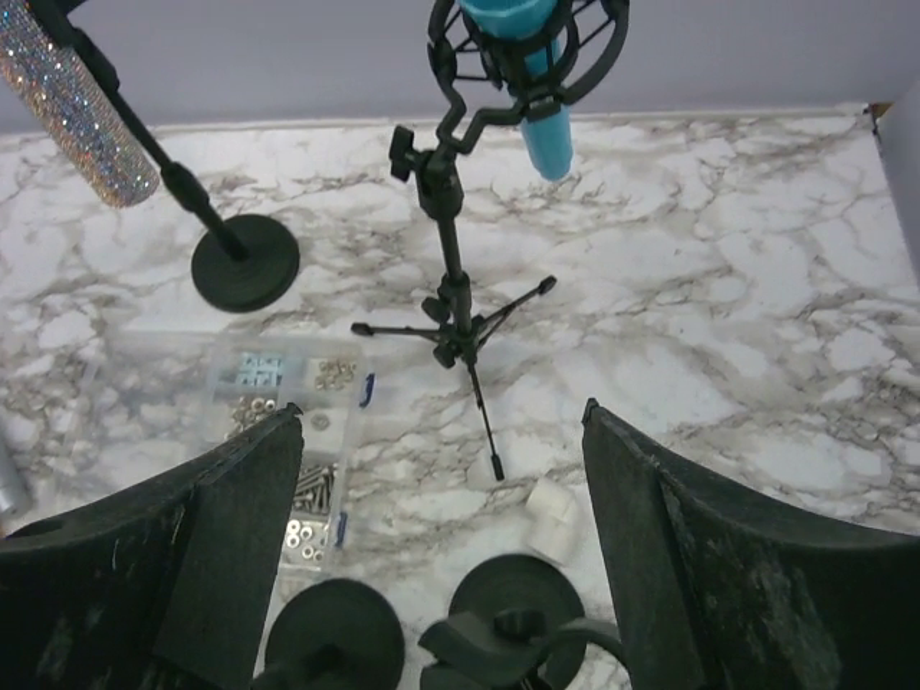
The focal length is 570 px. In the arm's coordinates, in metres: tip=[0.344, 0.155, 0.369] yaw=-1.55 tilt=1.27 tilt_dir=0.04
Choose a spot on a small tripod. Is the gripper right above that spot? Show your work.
Small tripod: at (462, 334)
Going straight down, the gripper lands at: (488, 536)
Error right in the picture ≈ -0.015 m
Error up in the picture ≈ 0.151 m
Picture right, in the arm's axes = (cos(yaw), sin(yaw)) = (cos(-1.55), sin(-1.55)) = (0.021, -1.000)
Picture up, in the arm's axes = (-sin(yaw), cos(yaw)) = (1.000, 0.021)
Move = error right * picture right + error up * picture up = -0.015 * (0.021, -1.000) + 0.151 * (1.000, 0.021) = (0.151, 0.018) m
Goal = tip + move = (0.344, 0.155) + (0.151, 0.018) = (0.495, 0.173) m
Distance to move = sqrt(0.151^2 + 0.018^2) = 0.152 m
Lined up (within 0.02 m)? 0.152 >= 0.02, so no
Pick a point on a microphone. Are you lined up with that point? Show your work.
Microphone: at (49, 78)
Going straight down, the gripper lands at: (488, 536)
Error right in the picture ≈ -0.220 m
Error up in the picture ≈ 0.213 m
Picture right, in the arm's axes = (cos(yaw), sin(yaw)) = (cos(-1.55), sin(-1.55)) = (0.021, -1.000)
Picture up, in the arm's axes = (-sin(yaw), cos(yaw)) = (1.000, 0.021)
Move = error right * picture right + error up * picture up = -0.220 * (0.021, -1.000) + 0.213 * (1.000, 0.021) = (0.208, 0.224) m
Goal = tip + move = (0.344, 0.155) + (0.208, 0.224) = (0.552, 0.379) m
Distance to move = sqrt(0.208^2 + 0.224^2) = 0.306 m
Lined up (within 0.02 m)? 0.306 >= 0.02, so no
